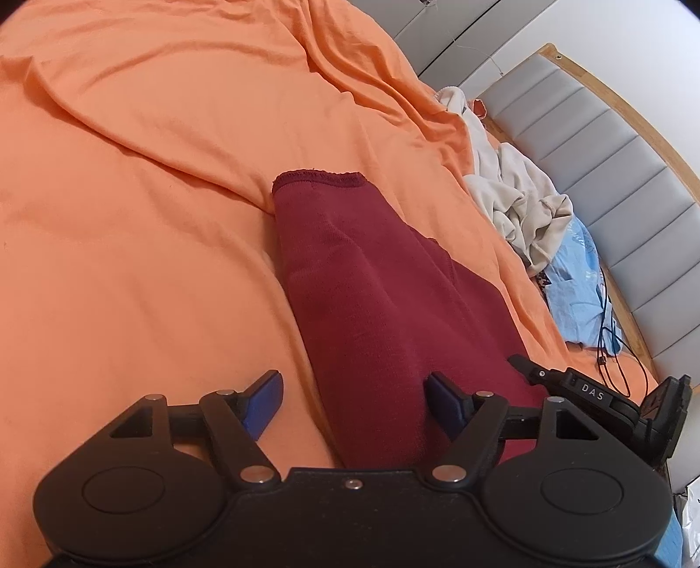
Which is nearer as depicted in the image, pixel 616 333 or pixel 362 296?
pixel 362 296

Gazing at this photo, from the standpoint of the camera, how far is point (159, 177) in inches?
6.94

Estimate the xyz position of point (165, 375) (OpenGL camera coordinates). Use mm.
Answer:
(-81, -32, -120)

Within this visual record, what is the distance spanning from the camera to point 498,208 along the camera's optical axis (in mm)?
571

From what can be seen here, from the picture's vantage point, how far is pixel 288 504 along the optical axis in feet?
0.166

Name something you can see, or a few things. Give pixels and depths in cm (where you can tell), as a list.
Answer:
- light blue garment (577, 284): 54.1 cm
- orange bed sheet (153, 219): 15.9 cm
- dark red garment (350, 280): 16.2 cm
- black cable (601, 360)
- grey padded headboard (612, 144): 77.6 cm

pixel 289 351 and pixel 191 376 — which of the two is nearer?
pixel 191 376

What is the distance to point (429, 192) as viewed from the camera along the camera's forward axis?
0.379 metres

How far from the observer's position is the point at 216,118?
0.242m

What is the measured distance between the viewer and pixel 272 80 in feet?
1.182

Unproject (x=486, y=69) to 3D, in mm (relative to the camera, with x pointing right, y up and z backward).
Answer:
(778, 1376, -1465)

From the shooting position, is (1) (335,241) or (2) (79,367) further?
(1) (335,241)

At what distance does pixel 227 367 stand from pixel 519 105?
1.442 metres

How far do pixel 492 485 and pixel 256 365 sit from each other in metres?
0.121

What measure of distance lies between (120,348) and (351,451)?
11.1 cm

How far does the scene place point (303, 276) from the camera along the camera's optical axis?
0.568ft

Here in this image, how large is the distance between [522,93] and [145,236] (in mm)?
1469

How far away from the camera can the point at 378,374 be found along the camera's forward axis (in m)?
0.141
